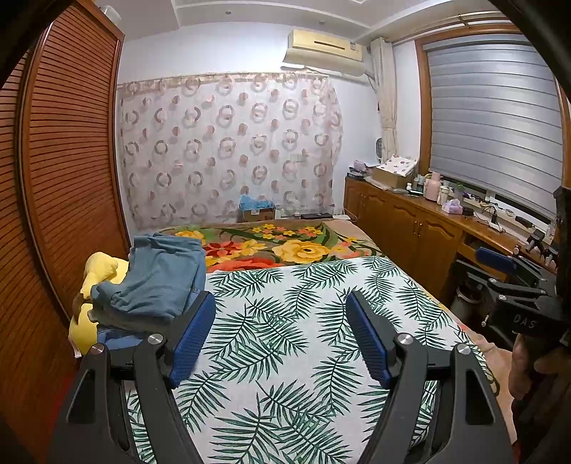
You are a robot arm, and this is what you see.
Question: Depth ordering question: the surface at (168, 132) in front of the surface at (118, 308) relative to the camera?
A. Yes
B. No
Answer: B

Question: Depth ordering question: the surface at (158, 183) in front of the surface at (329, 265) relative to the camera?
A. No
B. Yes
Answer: A

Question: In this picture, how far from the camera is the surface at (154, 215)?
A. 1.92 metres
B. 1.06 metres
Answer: A

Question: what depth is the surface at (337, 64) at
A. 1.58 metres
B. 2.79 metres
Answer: A

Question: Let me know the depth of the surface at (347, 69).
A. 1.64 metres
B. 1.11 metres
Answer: A

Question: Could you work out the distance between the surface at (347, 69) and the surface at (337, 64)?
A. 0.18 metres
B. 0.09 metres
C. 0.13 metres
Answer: C

